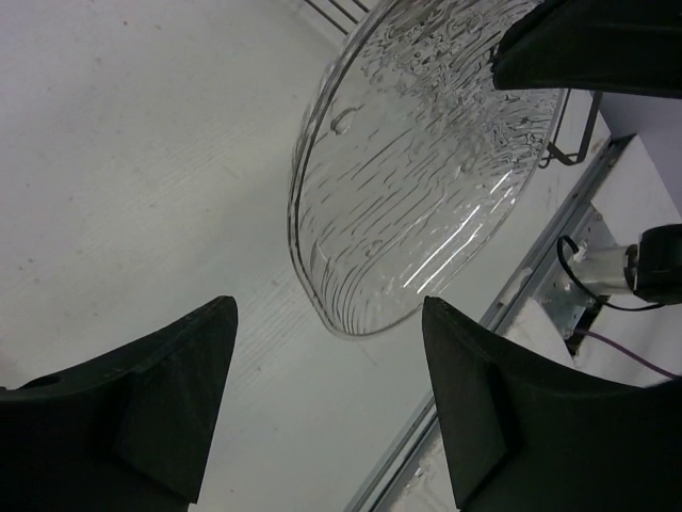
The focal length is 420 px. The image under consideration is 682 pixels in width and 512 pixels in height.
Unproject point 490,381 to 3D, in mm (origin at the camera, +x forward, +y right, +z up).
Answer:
(83, 29, -24)

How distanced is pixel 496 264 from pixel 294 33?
349 millimetres

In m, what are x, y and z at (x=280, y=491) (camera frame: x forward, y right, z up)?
(0.366, -0.056, -0.203)

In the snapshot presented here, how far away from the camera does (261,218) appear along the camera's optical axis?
1.236 feet

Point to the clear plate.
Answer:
(416, 181)

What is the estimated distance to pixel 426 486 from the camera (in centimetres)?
43.8

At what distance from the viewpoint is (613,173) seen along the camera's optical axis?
65.5cm

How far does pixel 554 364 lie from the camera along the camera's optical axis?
3.33 inches

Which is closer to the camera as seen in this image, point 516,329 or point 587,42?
point 587,42

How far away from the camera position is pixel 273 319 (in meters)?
0.375

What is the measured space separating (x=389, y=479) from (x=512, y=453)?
395 millimetres

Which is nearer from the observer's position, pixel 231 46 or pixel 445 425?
pixel 445 425

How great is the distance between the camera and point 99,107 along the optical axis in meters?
0.320

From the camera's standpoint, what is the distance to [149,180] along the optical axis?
333mm

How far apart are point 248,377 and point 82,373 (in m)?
0.293

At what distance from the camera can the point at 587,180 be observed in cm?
63.6

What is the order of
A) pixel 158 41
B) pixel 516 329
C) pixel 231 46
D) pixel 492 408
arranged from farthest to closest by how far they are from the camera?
pixel 516 329, pixel 231 46, pixel 158 41, pixel 492 408

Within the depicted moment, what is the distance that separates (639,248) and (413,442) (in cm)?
35.8
